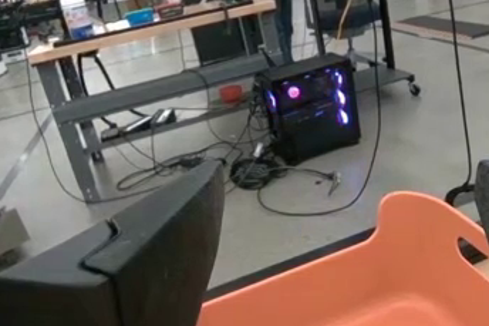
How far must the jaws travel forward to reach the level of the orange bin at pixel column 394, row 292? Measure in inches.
roughly 6.3 in
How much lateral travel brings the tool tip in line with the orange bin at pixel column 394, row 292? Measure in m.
0.052 m right
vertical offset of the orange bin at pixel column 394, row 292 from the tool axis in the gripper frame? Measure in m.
0.184 m down
